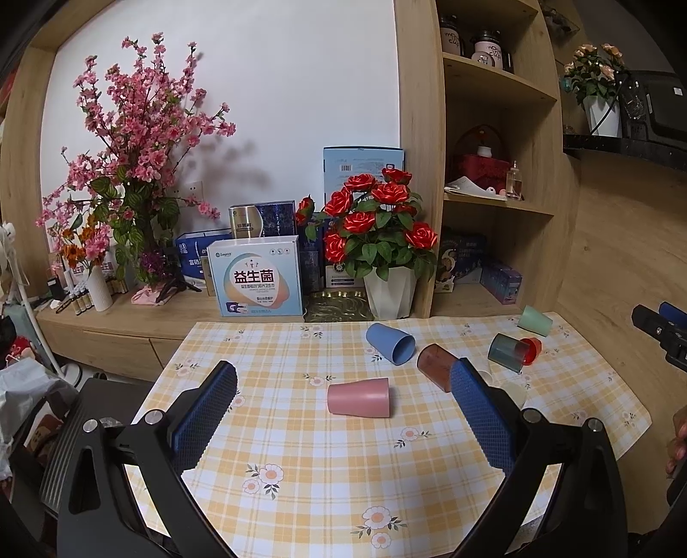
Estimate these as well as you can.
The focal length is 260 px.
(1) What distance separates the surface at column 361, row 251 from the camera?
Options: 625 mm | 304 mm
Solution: 625 mm
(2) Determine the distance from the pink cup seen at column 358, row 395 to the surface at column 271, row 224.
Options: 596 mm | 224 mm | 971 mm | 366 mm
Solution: 596 mm
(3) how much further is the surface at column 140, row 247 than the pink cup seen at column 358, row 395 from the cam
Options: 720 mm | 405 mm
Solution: 405 mm
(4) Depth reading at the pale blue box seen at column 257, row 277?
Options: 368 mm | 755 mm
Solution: 755 mm
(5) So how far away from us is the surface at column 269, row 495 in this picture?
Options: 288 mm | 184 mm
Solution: 288 mm
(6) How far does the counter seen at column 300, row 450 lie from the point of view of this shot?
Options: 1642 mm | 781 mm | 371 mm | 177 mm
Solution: 371 mm
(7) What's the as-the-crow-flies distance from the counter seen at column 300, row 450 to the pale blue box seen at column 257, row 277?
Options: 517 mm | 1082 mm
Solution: 517 mm
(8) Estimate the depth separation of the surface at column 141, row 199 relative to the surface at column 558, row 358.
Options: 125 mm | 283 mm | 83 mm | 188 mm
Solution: 188 mm
